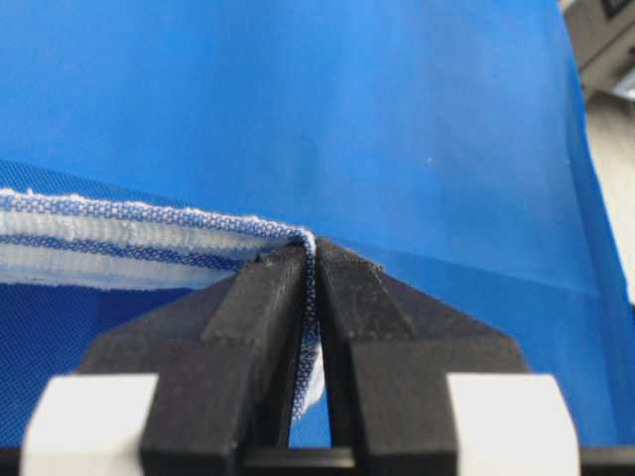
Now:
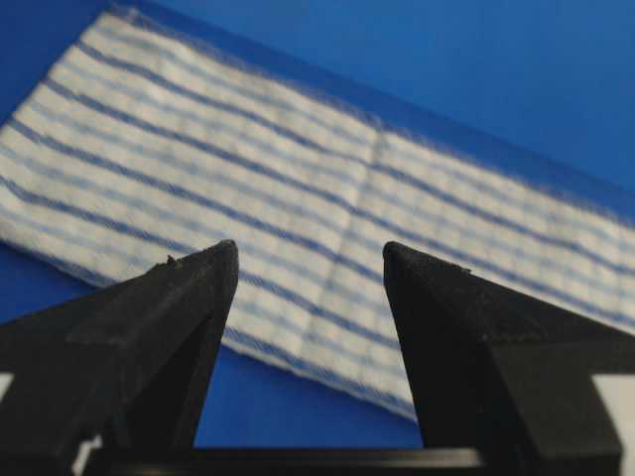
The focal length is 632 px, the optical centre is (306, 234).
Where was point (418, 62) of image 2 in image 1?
out of view
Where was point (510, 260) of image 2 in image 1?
out of view
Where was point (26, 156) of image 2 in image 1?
out of view
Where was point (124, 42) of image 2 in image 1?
out of view
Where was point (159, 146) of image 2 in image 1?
out of view
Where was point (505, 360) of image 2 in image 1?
on the gripper
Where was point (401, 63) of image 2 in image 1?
out of view
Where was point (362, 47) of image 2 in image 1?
out of view
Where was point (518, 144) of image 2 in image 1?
out of view
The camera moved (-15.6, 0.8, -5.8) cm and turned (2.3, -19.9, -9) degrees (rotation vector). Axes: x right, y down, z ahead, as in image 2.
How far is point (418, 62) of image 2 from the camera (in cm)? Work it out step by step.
Same point in image 1: out of view, so can't triangulate
Depth ≈ 35.9 cm
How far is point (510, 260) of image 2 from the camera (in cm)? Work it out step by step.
Same point in image 1: out of view, so can't triangulate
Depth ≈ 30.3 cm
